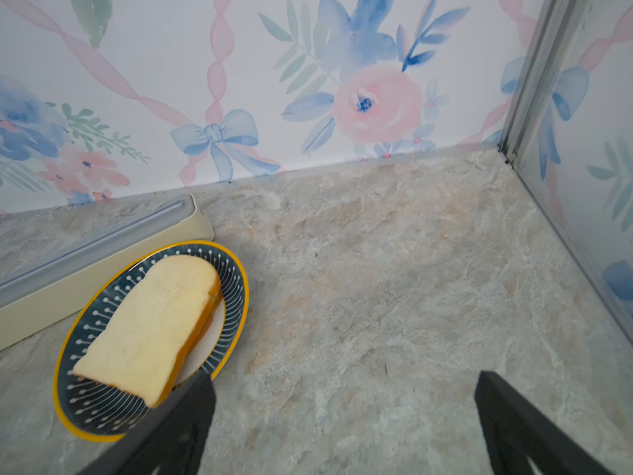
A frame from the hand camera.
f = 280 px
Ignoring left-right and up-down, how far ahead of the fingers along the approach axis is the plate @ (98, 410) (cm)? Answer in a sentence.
For the fingertips to be even with the plate, the arm must advance 10.2 centimeters.
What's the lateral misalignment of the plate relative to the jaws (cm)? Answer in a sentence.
Laterally, the plate lies away from the gripper tips by 24.8 centimeters left.
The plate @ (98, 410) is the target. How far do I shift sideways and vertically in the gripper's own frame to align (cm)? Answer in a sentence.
To line the gripper up with the plate @ (98, 410) in its own frame, it should move 24.8 centimeters left and 18.2 centimeters down.
